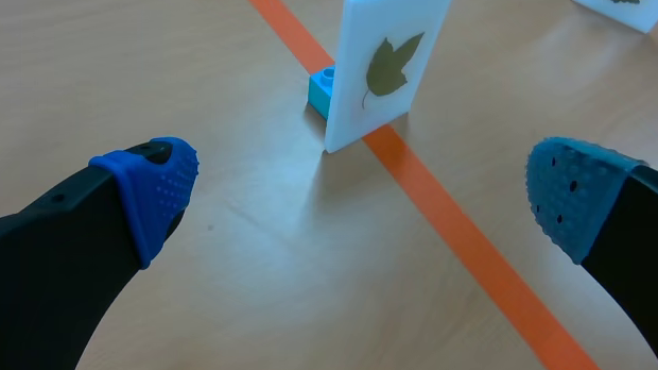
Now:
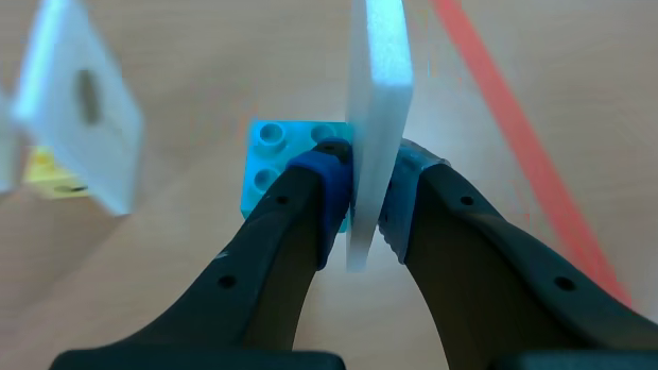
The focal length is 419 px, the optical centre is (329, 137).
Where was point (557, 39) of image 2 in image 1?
hidden
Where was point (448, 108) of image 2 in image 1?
[295, 122]
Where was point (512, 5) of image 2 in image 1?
out of view
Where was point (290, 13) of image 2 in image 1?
[94, 62]
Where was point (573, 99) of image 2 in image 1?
hidden
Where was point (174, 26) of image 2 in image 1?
out of view
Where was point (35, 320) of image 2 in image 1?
out of view
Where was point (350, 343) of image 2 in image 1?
out of view
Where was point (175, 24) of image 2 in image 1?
out of view
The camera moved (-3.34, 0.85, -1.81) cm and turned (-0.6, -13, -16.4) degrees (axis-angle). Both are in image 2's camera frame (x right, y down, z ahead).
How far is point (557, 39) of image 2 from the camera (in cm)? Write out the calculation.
Same point in image 1: hidden, so can't triangulate
Estimated depth ≈ 28.6 cm
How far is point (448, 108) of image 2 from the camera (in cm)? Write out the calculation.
Same point in image 1: (295, 122)
Lens distortion: small
With the camera's turn undone = (295, 122) rotated by (0.6, 13, 16.4) degrees = (396, 122)
Parallax in x = 396 - 448 = -52 px
Pixels from centre = 396 - 329 = 67 px
Depth = (focal length * move right - pixels from centre * move ahead) / parallax = (419 * (-3.34) - 67 * (-1.81)) / (-52) = (-1399.46 - (-121.27)) / (-52) = -1278.19 / (-52) = 24.6 cm
